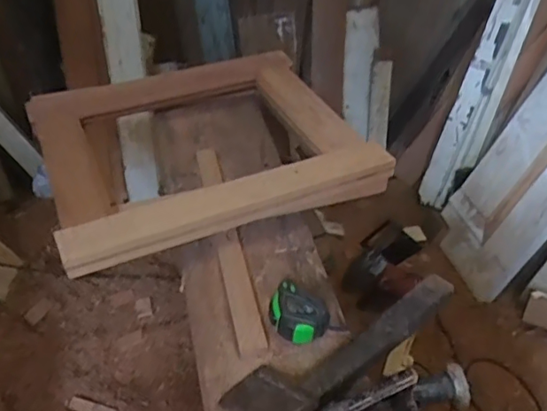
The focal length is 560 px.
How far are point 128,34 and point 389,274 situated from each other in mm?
954

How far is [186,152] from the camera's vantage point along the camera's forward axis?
3.130ft

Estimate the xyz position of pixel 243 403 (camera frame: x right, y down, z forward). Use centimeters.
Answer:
(-3.4, 22.8, 65.0)

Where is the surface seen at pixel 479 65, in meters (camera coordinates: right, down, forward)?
(0.649, -0.443, 1.775)

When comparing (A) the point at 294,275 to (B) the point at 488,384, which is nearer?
(A) the point at 294,275

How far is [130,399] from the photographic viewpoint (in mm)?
1210

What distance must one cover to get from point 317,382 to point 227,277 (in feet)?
0.661

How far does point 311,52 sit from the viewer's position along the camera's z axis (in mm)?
1524

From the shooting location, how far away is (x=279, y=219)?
2.819 ft

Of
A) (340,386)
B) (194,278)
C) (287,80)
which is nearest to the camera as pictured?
(340,386)

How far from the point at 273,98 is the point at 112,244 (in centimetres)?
40.0

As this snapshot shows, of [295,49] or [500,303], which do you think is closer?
[295,49]

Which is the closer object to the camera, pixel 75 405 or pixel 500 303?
pixel 75 405

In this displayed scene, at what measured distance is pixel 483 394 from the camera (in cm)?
149.2

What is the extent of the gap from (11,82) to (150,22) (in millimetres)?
429

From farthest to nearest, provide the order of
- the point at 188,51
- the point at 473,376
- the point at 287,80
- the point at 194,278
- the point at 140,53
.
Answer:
the point at 188,51 → the point at 473,376 → the point at 140,53 → the point at 287,80 → the point at 194,278

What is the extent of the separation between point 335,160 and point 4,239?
1.048 metres

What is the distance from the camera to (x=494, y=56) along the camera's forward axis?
69.94 inches

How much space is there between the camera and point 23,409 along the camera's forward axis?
46.88 inches

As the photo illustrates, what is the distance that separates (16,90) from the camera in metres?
1.605

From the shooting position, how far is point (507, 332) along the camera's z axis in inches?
65.22

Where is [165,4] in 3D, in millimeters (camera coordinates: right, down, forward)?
(-308, -574, 1612)

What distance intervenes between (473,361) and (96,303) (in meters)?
1.028
